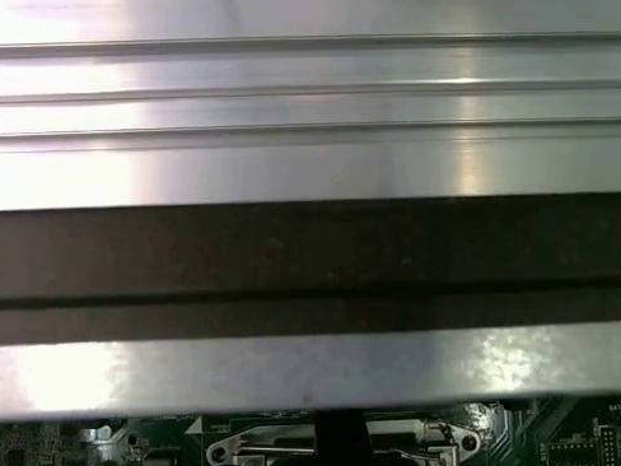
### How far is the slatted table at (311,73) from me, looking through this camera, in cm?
21.9 cm

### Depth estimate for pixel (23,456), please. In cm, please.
18.5 cm

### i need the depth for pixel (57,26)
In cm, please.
21.8 cm

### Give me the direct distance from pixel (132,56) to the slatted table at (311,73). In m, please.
0.079 m

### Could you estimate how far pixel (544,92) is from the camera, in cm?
22.0 cm

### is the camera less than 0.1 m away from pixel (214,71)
no

